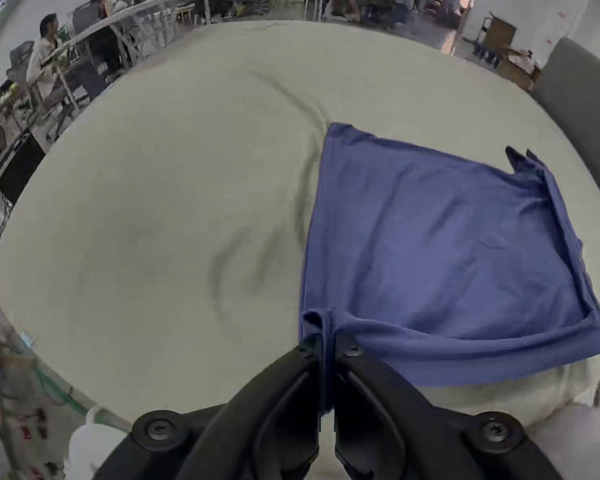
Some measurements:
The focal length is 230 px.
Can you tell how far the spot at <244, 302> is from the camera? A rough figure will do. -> 0.23 m.
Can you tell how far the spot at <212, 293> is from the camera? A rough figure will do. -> 0.24 m.
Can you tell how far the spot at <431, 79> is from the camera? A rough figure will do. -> 0.52 m.
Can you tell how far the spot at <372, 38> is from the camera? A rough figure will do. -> 0.71 m.
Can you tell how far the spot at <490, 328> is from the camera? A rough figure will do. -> 0.19 m.
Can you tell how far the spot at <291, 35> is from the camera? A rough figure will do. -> 0.66 m.
